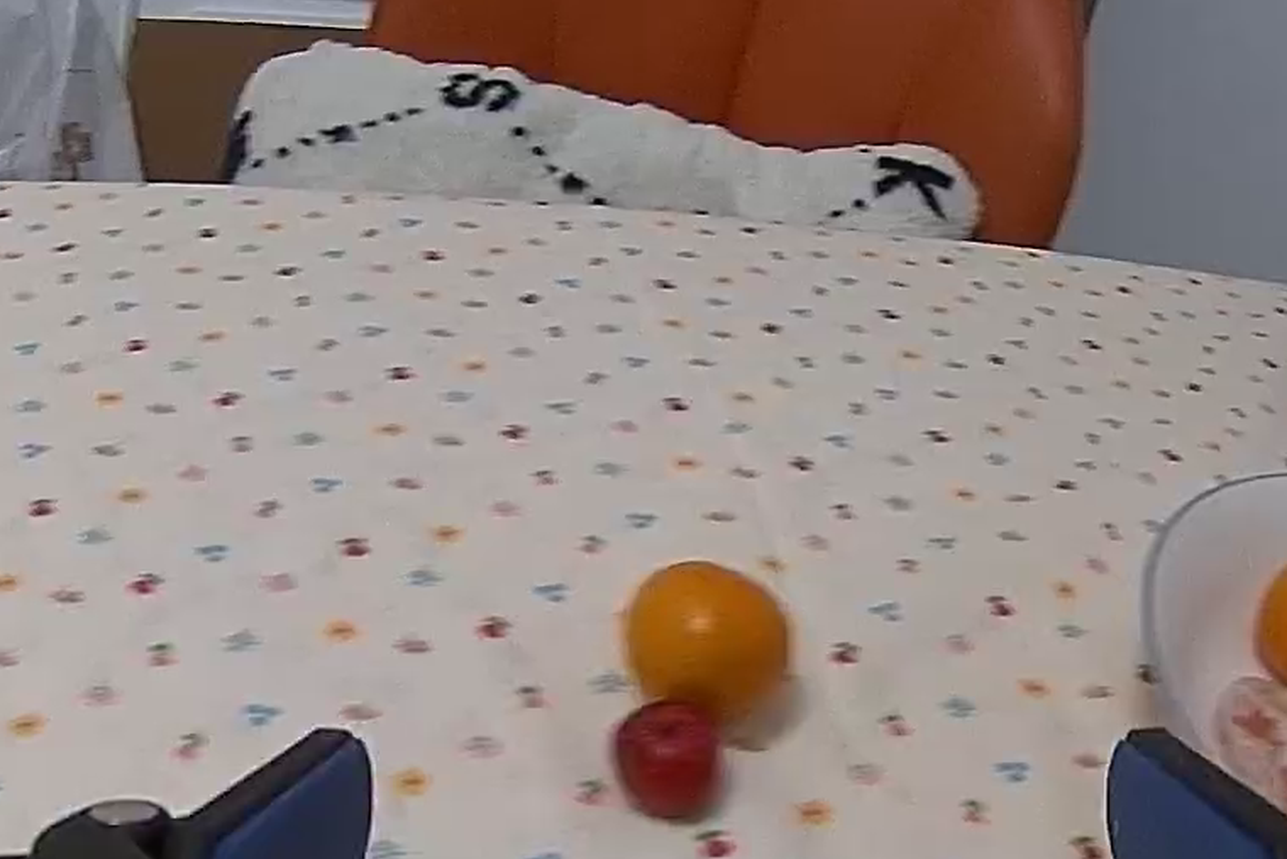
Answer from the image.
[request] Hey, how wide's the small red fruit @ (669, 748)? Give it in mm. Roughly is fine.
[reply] 22 millimeters
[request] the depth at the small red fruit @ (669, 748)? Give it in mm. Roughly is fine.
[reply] 256 millimeters
